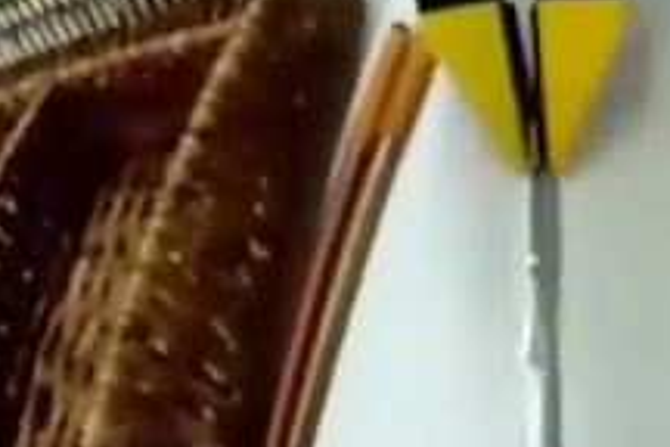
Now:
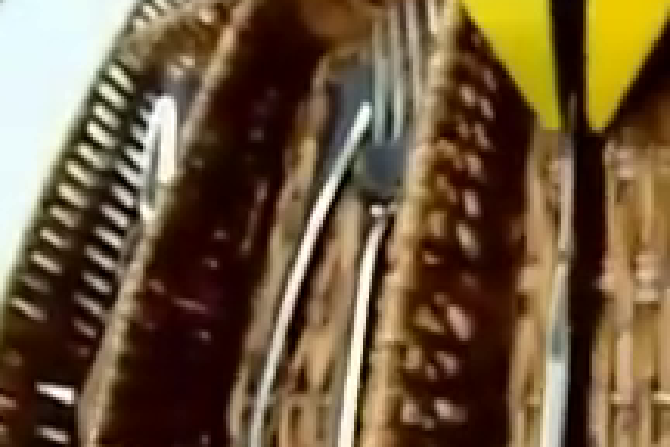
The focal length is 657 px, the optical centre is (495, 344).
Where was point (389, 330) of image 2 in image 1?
moved
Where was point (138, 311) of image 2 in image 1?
out of view
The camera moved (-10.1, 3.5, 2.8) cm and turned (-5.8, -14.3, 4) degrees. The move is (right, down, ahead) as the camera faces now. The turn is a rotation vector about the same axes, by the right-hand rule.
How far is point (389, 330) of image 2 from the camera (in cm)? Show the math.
In image 1: it moved, so can't triangulate
Depth by eye ~ 11.6 cm
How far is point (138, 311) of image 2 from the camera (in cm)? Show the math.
In image 1: out of view, so can't triangulate
Depth by eye ~ 15.2 cm
